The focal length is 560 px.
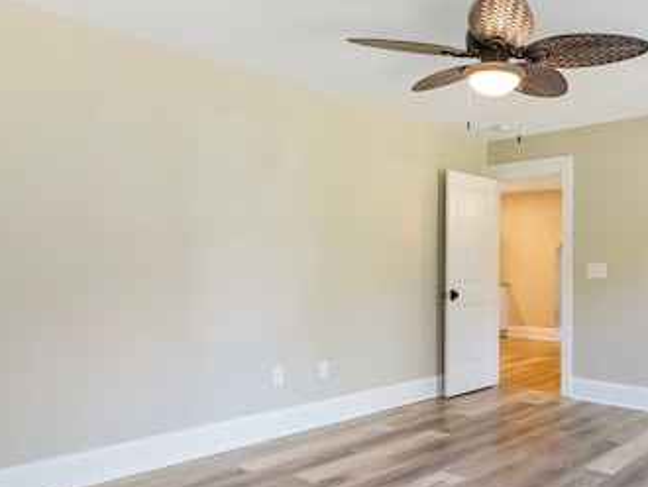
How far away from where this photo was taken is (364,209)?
462cm

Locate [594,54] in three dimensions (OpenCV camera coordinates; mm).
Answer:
(1143, -802, 2221)

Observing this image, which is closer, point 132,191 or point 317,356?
point 132,191

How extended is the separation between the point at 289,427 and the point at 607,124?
368 cm

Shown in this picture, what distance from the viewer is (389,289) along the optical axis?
4.77 m

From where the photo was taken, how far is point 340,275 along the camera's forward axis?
4.45 meters

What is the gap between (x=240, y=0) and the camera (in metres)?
2.94

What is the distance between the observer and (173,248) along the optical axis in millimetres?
3634

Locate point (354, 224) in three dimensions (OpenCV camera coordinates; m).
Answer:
(0.28, -0.14, 4.55)

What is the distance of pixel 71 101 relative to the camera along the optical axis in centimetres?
336

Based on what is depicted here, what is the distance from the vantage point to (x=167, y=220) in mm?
3614

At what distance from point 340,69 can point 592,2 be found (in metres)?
1.69

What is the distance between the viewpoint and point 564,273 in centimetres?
484

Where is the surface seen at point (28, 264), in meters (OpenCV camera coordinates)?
(-1.45, 0.12, 3.19)

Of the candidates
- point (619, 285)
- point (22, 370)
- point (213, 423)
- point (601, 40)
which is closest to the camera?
point (601, 40)

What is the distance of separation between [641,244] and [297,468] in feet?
10.8

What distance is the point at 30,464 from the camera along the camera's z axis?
3138 millimetres

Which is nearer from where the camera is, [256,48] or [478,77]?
[478,77]

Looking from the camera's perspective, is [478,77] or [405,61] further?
[405,61]

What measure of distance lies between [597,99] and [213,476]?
147 inches

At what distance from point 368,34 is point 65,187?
1824mm

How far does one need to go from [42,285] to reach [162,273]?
610mm

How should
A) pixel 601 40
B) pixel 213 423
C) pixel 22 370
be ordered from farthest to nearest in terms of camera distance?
pixel 213 423, pixel 22 370, pixel 601 40
